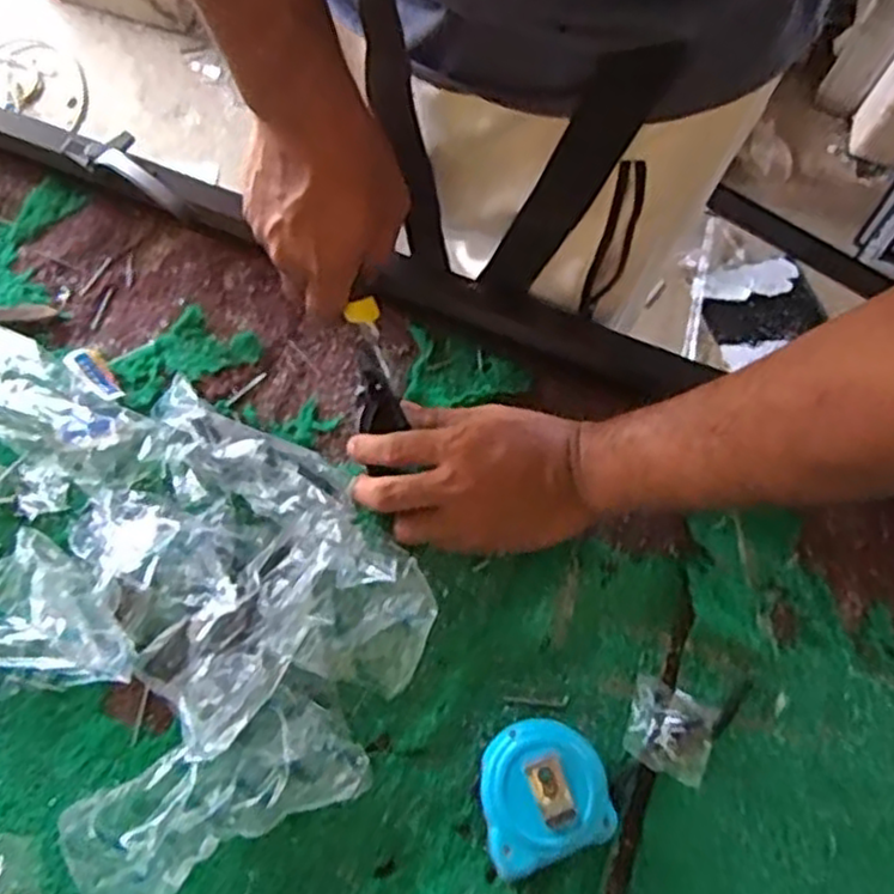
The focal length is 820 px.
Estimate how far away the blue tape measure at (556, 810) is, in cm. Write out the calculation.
Endpoints: (518, 721), (557, 862)
Actual span ≈ 7.9 cm
Span in the image = √((557 − 518)² + (862 − 721)²) = 146 px
Depth = focal length × actual span ÷ span in the image = 820 × 7.9 ÷ 146 = 44.4 cm
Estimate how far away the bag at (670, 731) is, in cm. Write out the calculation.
Endpoints: (629, 716), (712, 745)
Actual span ≈ 5.0 cm
Span in the image = √((712 − 629)² + (745 − 716)²) = 88 px
Depth = focal length × actual span ÷ span in the image = 820 × 5.0 ÷ 88 = 46.6 cm
